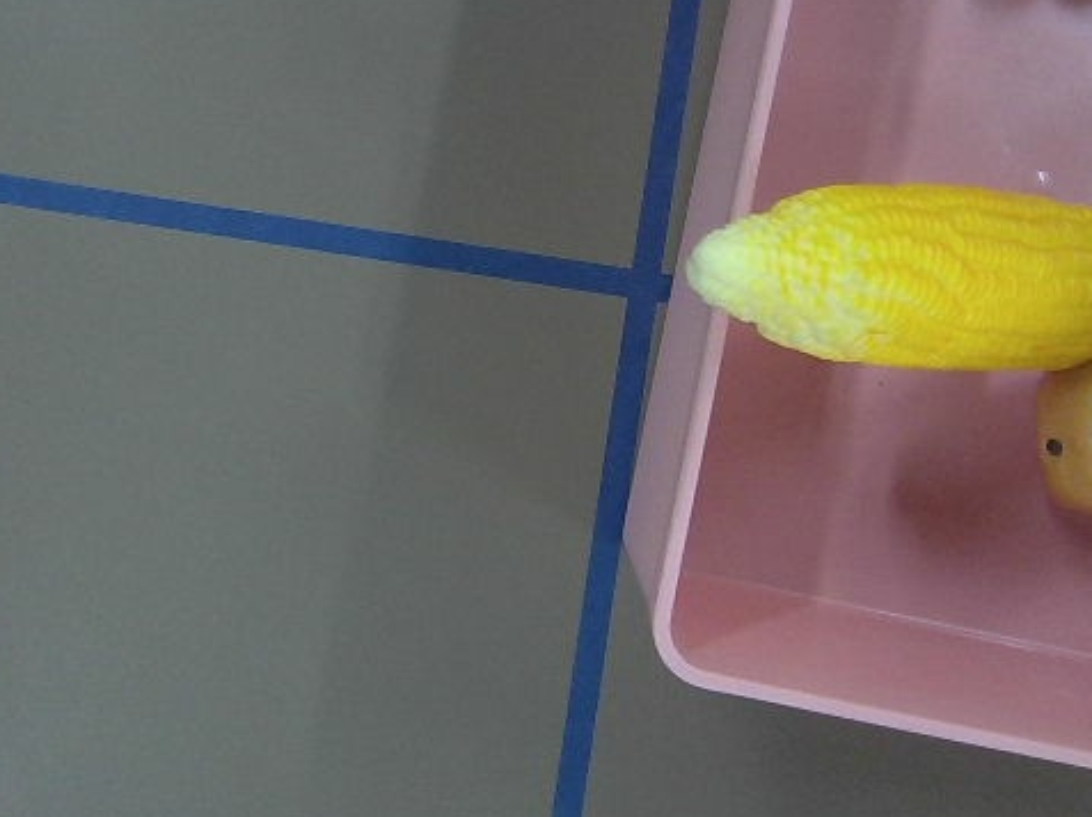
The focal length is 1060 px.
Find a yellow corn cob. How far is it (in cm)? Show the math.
Position in the image: (921, 275)
Endpoints: (913, 367), (920, 184)
Apparent span = √((920 - 913)² + (367 - 184)²) = 183 px
Actual span ≈ 4.5 cm
Depth = focal length · actual span / apparent span = 1060 · 4.5 / 183 = 26.1 cm
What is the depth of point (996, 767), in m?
0.355
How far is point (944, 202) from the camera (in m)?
0.259
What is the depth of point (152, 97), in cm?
36.4
